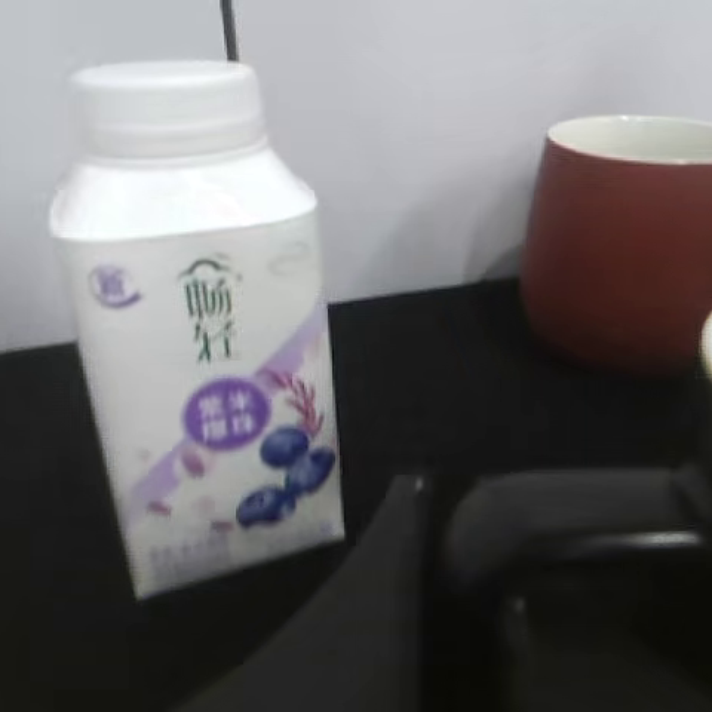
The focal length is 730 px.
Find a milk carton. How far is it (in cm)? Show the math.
Location: (198, 325)
Endpoints: (77, 342), (322, 284)
Size in pixels = √((322 - 77)² + (342 - 284)²) = 252 px
Real size ≈ 5.3 cm
Distance = focal length × real size / size in pixels = 730 × 5.3 / 252 = 15.4 cm
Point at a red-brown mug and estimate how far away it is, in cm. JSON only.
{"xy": [647, 239], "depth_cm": 24.9}
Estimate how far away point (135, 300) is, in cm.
15.2
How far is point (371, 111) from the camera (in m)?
0.31
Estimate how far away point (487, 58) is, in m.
0.32
